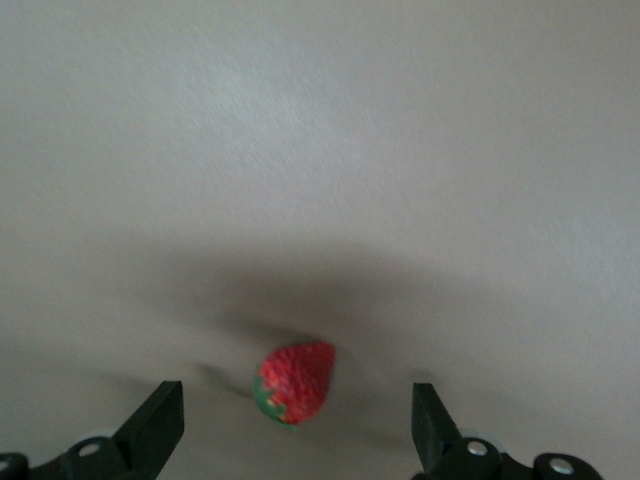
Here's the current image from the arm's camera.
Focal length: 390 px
* **the spot at (x=72, y=197) range from camera (metres):** 0.16
* **lens-to-spot at (x=170, y=377) distance (metres):** 0.17
* **range to the spot at (x=316, y=130) (metres):** 0.17
* **distance from camera to the spot at (x=370, y=172) (metres):** 0.17
* **sensor-to-spot at (x=380, y=217) distance (metres):** 0.17
* **the spot at (x=284, y=455) depth from viewpoint (metres):** 0.18
* **the spot at (x=170, y=377) distance from the spot at (x=72, y=197) (metres):** 0.09
